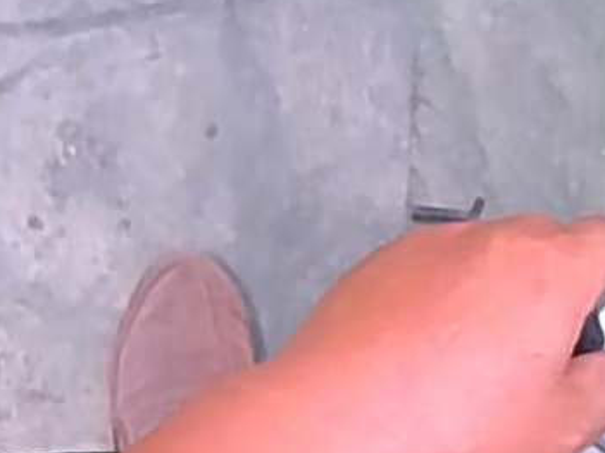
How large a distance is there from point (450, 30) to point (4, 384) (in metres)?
0.384

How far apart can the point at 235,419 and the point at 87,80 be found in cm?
58.1

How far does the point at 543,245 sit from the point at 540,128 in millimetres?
452

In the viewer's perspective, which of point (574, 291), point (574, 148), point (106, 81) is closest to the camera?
point (574, 291)

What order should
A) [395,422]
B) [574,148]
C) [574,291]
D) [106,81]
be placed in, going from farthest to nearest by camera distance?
[106,81]
[574,148]
[574,291]
[395,422]

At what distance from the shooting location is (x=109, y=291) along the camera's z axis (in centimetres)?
83.4

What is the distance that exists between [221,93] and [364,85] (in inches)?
3.84

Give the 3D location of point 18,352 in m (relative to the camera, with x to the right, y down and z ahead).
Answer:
(-0.194, 0.086, 0.842)

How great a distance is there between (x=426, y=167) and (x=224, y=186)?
0.136 meters

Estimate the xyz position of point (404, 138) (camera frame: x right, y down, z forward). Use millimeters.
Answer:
(67, -58, 805)

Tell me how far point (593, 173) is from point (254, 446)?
0.515 m

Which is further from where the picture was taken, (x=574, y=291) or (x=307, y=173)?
(x=307, y=173)

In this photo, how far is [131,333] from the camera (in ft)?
2.586

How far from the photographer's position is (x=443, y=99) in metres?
0.805

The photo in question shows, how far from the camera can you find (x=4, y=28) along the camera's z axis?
0.873 m

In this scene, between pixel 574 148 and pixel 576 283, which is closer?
pixel 576 283

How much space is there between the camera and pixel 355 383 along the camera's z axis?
12.35 inches

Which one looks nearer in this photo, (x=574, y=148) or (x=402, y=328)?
(x=402, y=328)

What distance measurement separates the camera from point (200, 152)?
832 mm

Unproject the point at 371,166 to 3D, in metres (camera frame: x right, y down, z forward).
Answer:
(0.045, -0.039, 0.803)

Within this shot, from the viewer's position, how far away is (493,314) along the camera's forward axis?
32.8 cm

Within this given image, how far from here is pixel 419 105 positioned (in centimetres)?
80.6

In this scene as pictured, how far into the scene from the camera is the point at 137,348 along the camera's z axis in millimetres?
786
